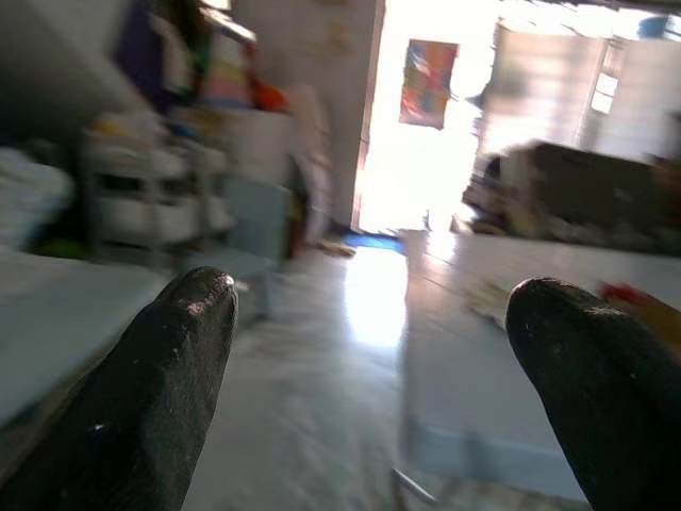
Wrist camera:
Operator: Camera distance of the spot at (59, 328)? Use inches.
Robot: about 37.5 inches
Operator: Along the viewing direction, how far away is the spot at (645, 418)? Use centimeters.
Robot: about 6.3 centimeters
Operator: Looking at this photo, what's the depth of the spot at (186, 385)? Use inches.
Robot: about 2.8 inches
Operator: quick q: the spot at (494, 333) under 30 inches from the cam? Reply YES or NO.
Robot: YES
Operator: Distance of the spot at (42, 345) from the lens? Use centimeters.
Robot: about 89.3 centimeters
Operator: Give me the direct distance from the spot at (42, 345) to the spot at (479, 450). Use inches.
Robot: about 36.0 inches
